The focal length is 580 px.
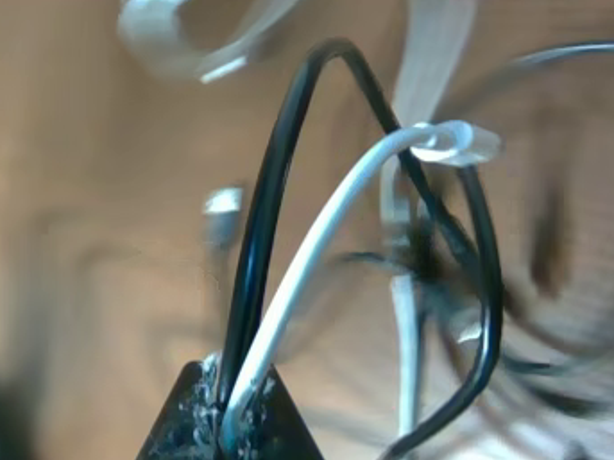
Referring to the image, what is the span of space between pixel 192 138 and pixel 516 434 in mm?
229

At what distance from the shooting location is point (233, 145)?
0.316 m

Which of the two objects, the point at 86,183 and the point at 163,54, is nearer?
the point at 163,54

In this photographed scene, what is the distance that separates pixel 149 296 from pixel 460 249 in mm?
202

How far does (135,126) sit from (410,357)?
25.6cm

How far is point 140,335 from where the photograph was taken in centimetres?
35.0

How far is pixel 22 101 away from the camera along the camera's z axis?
0.552 meters

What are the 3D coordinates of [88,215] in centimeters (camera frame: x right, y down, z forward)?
(-16.4, -1.1, 41.9)

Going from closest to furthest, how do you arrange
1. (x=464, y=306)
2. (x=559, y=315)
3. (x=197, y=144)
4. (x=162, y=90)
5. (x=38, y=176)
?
1. (x=559, y=315)
2. (x=464, y=306)
3. (x=197, y=144)
4. (x=162, y=90)
5. (x=38, y=176)

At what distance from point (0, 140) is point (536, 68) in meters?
0.554

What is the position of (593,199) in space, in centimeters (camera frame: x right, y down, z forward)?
(8.7, -1.0, 19.5)

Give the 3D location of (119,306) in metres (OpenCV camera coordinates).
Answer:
(-0.125, 0.051, 0.373)

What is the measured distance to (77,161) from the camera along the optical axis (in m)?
0.444

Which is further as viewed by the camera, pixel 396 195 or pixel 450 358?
pixel 396 195

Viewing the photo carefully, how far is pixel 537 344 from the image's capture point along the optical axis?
0.656ft

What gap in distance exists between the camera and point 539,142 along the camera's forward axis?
0.681ft

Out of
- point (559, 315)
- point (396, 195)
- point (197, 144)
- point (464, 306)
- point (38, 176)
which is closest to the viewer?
point (559, 315)

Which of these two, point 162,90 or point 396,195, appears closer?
point 396,195

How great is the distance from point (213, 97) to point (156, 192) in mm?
72

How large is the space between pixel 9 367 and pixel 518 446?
43.6 cm

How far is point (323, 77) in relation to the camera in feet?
0.908

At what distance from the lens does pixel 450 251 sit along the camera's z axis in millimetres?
223

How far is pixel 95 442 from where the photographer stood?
0.369 metres
